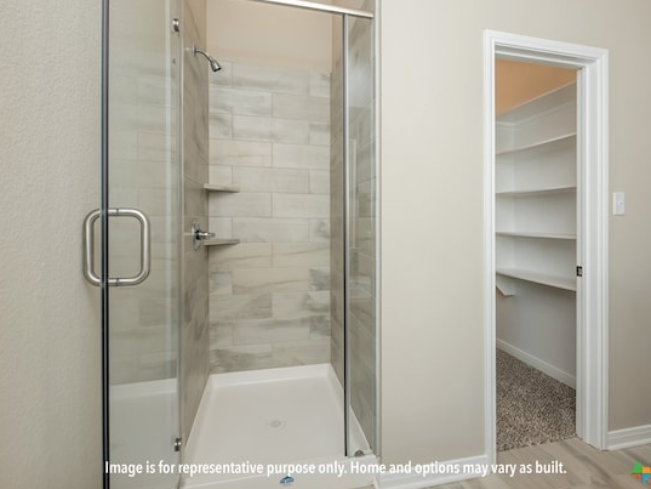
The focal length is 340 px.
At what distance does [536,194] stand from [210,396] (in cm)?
295

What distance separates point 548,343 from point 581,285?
116 cm

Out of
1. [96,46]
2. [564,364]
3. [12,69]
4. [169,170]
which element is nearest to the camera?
[12,69]

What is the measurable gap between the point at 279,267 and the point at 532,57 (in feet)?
6.73

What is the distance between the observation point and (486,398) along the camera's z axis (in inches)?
62.0

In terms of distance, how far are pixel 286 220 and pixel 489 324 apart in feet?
5.30

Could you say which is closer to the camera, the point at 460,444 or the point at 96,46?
the point at 96,46

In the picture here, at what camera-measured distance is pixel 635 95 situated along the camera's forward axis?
1672 millimetres

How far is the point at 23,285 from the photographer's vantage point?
0.67m

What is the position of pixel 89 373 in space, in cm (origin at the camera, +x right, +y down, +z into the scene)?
(-59, 32, 89)

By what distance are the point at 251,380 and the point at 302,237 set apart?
1131 mm

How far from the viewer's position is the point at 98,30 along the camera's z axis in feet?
2.93

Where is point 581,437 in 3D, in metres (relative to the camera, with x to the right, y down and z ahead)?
(1.39, 1.04, 1.77)

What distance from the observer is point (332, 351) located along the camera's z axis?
105 inches

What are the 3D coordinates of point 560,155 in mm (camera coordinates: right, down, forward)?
(1827, -687, 2499)

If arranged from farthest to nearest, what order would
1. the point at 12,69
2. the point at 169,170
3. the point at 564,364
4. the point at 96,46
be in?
the point at 564,364 → the point at 169,170 → the point at 96,46 → the point at 12,69

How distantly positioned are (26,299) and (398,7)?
5.38 feet

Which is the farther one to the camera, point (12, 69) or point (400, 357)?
point (400, 357)

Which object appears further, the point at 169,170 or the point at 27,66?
the point at 169,170

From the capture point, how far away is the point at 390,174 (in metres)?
1.49

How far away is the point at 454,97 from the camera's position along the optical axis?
4.98 feet

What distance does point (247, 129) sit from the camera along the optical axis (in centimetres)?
253

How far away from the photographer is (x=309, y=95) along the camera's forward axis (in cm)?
263
